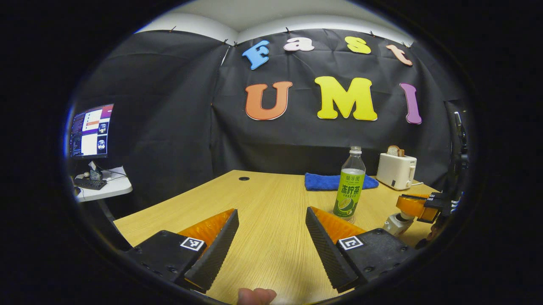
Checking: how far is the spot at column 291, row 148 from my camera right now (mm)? 695 millimeters
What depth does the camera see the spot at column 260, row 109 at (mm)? 743 millimeters
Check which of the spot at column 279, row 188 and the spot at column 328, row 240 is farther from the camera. the spot at column 279, row 188
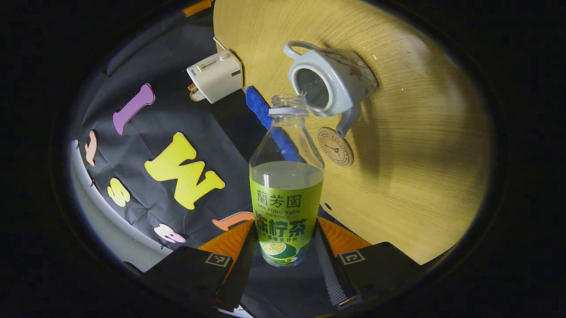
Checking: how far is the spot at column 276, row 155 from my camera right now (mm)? 92 millimeters
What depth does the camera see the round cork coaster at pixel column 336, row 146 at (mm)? 265 millimeters
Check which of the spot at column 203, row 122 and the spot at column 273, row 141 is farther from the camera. the spot at column 203, row 122
